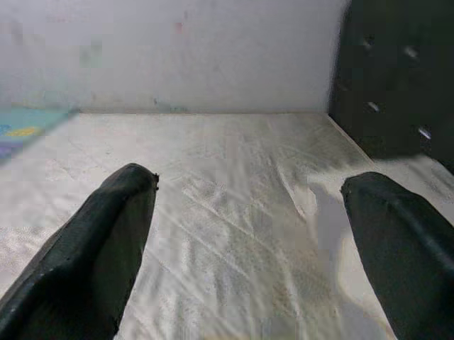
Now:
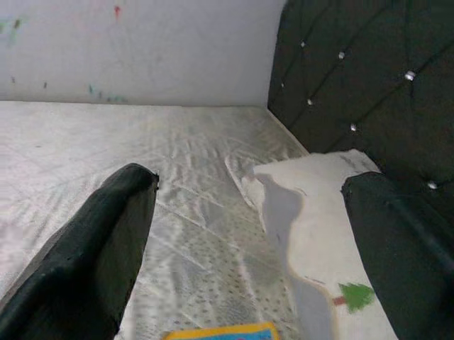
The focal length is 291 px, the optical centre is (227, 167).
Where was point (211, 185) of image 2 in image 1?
[262, 193]
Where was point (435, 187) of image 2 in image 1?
out of view
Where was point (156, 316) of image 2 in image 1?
[198, 322]
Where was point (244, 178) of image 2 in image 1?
[297, 187]
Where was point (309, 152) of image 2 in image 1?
[373, 160]
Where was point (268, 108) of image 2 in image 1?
[329, 114]
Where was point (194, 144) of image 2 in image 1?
[247, 152]
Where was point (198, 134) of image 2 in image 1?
[253, 141]
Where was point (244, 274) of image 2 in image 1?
[290, 288]
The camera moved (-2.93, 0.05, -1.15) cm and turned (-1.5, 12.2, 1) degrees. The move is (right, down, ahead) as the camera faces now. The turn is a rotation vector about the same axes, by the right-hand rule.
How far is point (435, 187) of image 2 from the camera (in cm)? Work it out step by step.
Match in image 1: out of view, so can't triangulate
Estimated depth ≈ 59.6 cm
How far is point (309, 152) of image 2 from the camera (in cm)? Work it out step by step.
Match in image 1: (373, 160)
Lens distortion: small
Corrected for the turn = (373, 160) rotated by (1.5, -12.2, -1) degrees = (302, 151)
Parallax in x = 302 − 309 = -7 px, too small to triangulate
Estimated depth ≈ 106.1 cm
